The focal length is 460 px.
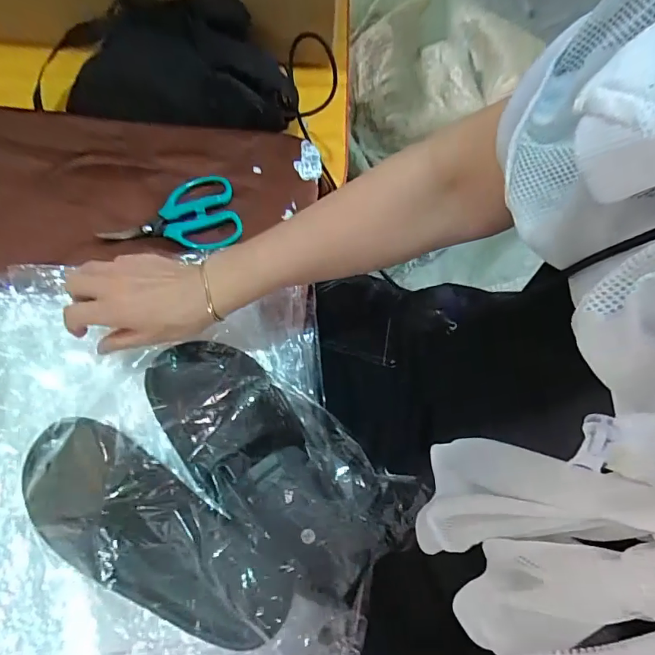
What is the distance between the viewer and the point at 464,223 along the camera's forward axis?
0.37m

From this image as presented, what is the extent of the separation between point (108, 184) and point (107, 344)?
0.23 meters

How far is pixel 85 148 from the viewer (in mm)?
548

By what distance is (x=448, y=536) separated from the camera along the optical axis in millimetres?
280

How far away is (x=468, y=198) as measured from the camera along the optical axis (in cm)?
35.4

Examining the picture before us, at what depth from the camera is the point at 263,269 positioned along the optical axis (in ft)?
1.24

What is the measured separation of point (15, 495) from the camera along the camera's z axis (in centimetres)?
40.1

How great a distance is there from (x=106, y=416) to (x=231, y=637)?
9.08 inches

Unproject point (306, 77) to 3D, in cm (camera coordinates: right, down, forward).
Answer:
(-3.0, -33.8, 67.4)

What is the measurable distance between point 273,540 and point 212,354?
0.18m

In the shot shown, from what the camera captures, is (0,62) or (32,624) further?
(0,62)

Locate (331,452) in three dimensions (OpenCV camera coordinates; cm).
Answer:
(0.3, 11.5, 40.1)

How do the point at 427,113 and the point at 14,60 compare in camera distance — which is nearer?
the point at 14,60

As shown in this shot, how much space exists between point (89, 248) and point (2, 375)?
0.517 feet

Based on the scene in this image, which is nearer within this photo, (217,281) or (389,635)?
(217,281)

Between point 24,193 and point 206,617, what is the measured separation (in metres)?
0.50

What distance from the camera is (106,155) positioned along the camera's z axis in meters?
0.55

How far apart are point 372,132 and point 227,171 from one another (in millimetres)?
412

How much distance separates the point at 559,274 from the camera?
276 mm

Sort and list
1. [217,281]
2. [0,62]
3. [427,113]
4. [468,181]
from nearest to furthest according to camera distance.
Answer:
1. [468,181]
2. [217,281]
3. [0,62]
4. [427,113]

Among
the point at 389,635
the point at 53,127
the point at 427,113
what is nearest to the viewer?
the point at 389,635

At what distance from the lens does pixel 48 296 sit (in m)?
0.44

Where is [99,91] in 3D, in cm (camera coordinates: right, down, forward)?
(-27.7, -28.0, 58.1)
